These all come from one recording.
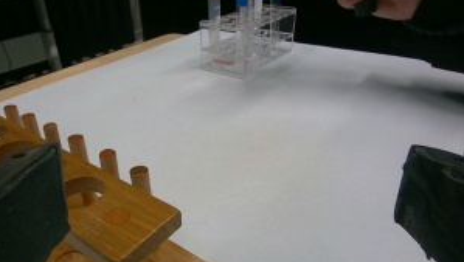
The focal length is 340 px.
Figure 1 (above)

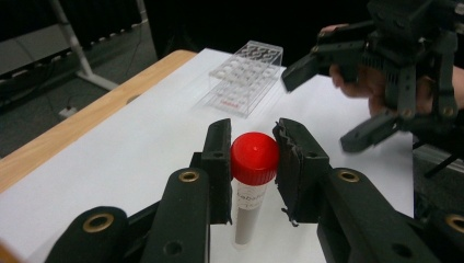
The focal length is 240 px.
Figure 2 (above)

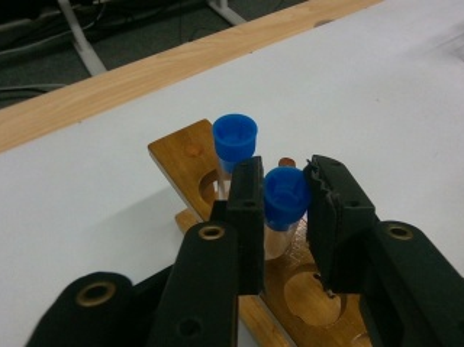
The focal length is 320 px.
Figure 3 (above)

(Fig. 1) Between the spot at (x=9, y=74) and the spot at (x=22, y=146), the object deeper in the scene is the spot at (x=9, y=74).
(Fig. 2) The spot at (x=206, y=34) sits 1.294 meters from the camera.
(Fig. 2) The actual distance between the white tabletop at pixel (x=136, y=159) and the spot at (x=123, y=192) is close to 0.059 meters.
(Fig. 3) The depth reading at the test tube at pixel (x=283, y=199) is 0.091 meters.
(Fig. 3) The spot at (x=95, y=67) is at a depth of 1.433 meters.
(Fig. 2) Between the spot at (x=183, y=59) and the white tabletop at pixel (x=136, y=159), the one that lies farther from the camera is the spot at (x=183, y=59).
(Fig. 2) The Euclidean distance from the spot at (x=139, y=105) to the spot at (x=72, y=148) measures 0.139 meters.
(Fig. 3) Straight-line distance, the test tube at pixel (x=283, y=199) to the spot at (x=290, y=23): 0.429 meters.
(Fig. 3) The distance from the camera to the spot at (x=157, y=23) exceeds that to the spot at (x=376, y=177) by 1.461 meters.
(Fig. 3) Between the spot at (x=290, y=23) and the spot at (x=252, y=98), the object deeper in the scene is the spot at (x=290, y=23).
